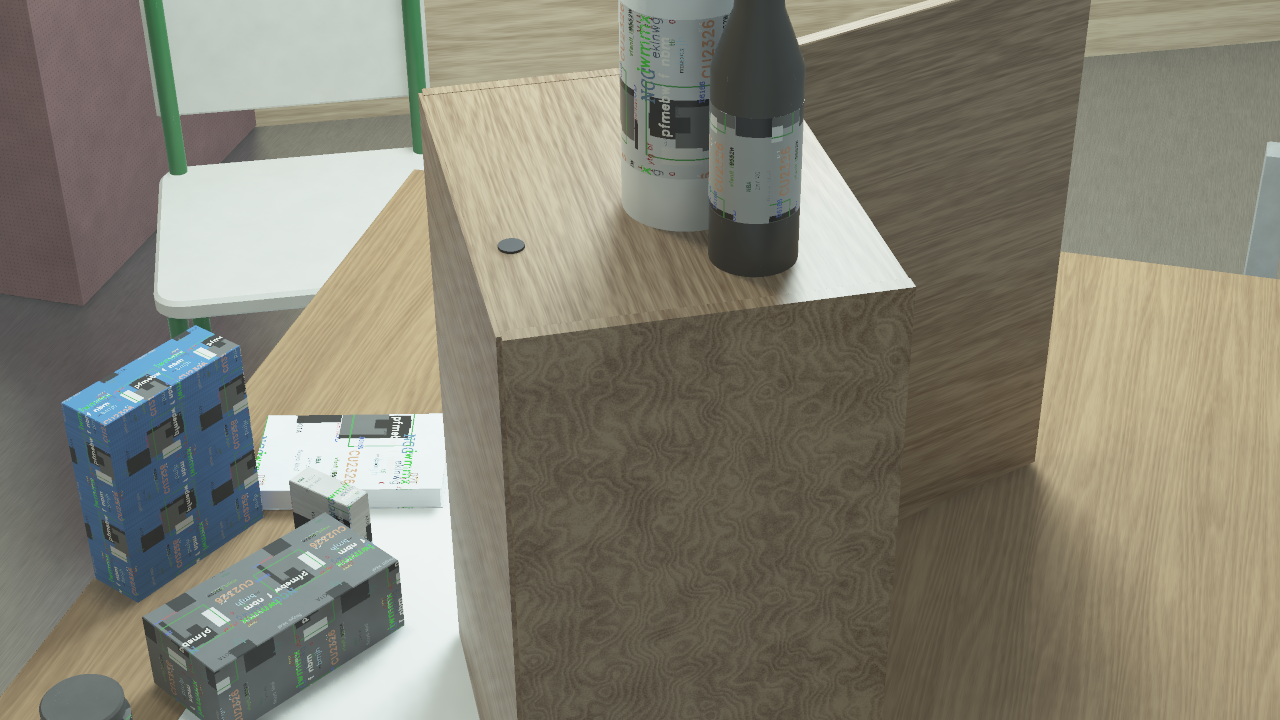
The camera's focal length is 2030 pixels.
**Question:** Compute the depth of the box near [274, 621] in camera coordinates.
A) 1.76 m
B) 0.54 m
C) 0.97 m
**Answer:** A

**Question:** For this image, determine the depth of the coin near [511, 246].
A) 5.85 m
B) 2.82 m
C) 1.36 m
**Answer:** C

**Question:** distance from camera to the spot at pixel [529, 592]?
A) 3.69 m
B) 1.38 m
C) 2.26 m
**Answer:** B

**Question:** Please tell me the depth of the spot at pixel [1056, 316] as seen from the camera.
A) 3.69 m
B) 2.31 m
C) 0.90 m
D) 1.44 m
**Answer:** B

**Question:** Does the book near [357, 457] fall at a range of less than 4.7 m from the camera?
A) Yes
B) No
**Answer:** A

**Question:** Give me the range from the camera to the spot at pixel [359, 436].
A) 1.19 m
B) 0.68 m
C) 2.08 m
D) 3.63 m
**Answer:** C

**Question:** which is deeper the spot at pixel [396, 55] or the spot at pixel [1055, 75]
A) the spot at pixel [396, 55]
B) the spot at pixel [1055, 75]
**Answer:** A

